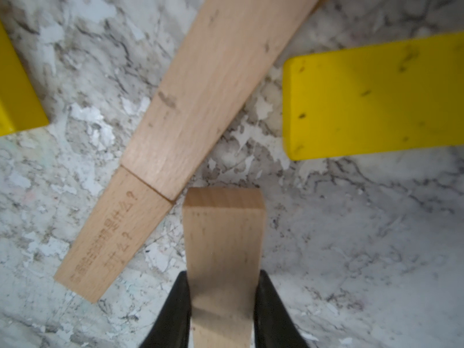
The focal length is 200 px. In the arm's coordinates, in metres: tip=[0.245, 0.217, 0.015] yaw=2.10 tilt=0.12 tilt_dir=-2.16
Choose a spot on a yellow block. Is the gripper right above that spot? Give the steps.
Yellow block: pixel (402, 94)
Going straight down, the gripper lands at: (218, 283)
Offset right in the image ≈ 0.055 m
Offset up in the image ≈ 0.082 m
Image right, in the arm's axes = (cos(yaw), sin(yaw)) = (cos(2.10), sin(2.10)) = (-0.505, 0.863)
Image up, in the arm's axes = (-sin(yaw), cos(yaw)) = (-0.863, -0.505)
Move = offset right * image right + offset up * image up = 0.055 * (-0.505, 0.863) + 0.082 * (-0.863, -0.505) = (-0.099, 0.006) m
Goal = tip + move = (0.245, 0.217) + (-0.099, 0.006) = (0.146, 0.223) m
Distance to move = sqrt((-0.099)^2 + 0.006^2) = 0.099 m
Lined up (within 0.02 m)? 0.099 >= 0.02, so no
